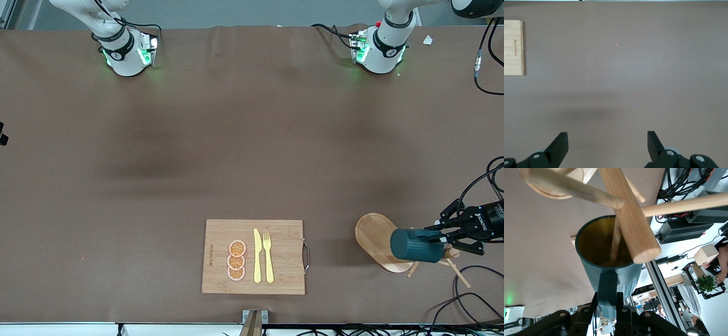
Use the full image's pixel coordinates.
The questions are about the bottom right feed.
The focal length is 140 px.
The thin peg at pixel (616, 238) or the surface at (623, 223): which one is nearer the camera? the surface at (623, 223)
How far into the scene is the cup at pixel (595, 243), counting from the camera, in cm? 18.3 cm
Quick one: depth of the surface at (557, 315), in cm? 10.8 cm
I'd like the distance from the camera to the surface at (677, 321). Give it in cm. 50.0 cm
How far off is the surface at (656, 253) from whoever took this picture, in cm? 10.8 cm
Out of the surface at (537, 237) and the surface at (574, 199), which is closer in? the surface at (574, 199)
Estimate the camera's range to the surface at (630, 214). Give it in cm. 11.6 cm
